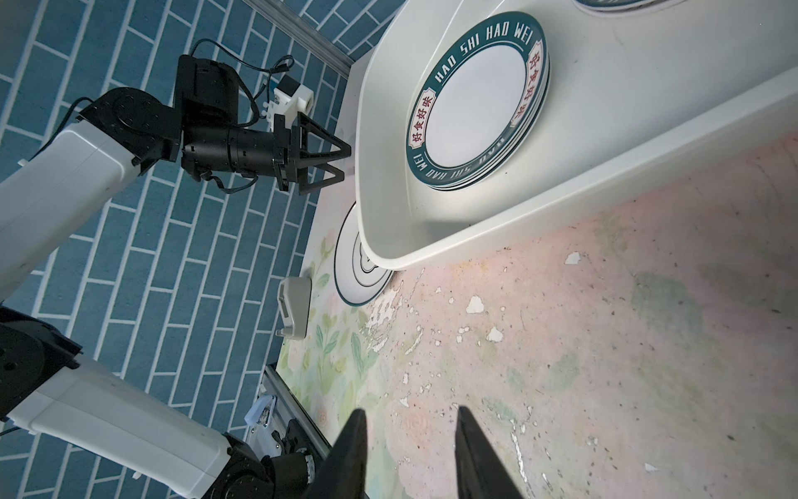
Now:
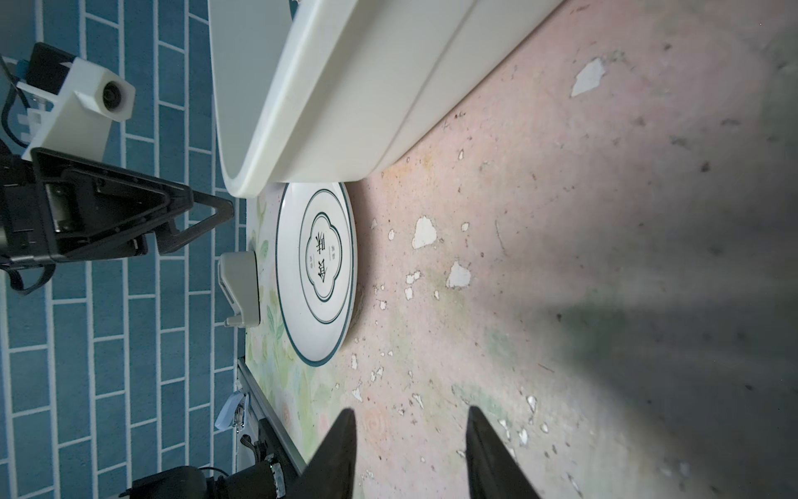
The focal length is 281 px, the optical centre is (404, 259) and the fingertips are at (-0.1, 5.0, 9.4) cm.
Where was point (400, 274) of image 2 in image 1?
[454, 326]
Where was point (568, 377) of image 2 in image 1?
[549, 397]
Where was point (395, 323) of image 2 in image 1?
[445, 356]
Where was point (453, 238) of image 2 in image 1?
[494, 313]
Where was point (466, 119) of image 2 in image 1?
[511, 252]
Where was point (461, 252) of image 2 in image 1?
[498, 322]
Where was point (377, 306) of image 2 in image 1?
[432, 343]
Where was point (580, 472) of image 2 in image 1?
[551, 446]
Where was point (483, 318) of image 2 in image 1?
[507, 361]
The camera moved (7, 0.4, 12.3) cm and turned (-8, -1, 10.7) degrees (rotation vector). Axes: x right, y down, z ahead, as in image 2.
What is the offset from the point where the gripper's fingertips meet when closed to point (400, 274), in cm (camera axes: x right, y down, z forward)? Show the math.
In image 1: (454, 326)
Lens distortion: small
Corrected for the turn = (454, 326) rotated by (8, 1, -10.7) degrees = (466, 275)
Parallax in x = 466 - 400 = 66 px
Pixels from centre = 466 - 404 = 62 px
Depth = (focal length * move right - pixels from centre * move ahead) / parallax = (281 * 7 - 62 * 12.3) / 66 = (1967 - 762.6) / 66 = 1204.4 / 66 = 18.2 cm
Right of the camera = (x - centre x) * depth / focal length = (400 - 404) * 18.2 / 281 = -0.3 cm
Down from the camera = (y - centre y) * depth / focal length = (274 - 259) * 18.2 / 281 = 1.0 cm
Offset = (right, down, depth) - fingertips = (-0.3, 1.0, 18.2) - (-0.1, 5.0, 9.4) = (-0.2, -4.0, 8.8) cm
Is that point where the fingertips would close? no
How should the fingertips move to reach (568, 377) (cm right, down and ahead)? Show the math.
In image 1: (549, 397)
Lens distortion: small, but non-square pixels can throw off triangulation
Depth ≈ 11.1 cm
Right of the camera ≈ 6.4 cm
Down from the camera ≈ 4.3 cm
Offset = (right, down, depth) - fingertips = (6.4, 4.3, 11.1) - (-0.1, 5.0, 9.4) = (6.5, -0.7, 1.7) cm
Is that point where the fingertips would close? no
